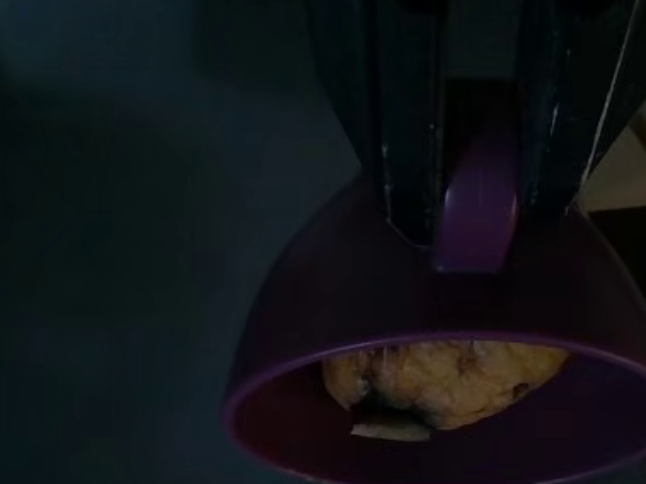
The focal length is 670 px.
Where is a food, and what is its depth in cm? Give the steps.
Pixel: (440, 386)
Opposite edges: (339, 402), (558, 370)
Apparent span = sqrt((558 - 339)**2 + (402 - 370)**2) = 221 px
Real span ~ 5.2 cm
Depth = focal length * real span / apparent span = 670 * 5.2 / 221 = 15.8 cm
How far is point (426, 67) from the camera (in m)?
0.070
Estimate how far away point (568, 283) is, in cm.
9.6
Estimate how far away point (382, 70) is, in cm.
7.0
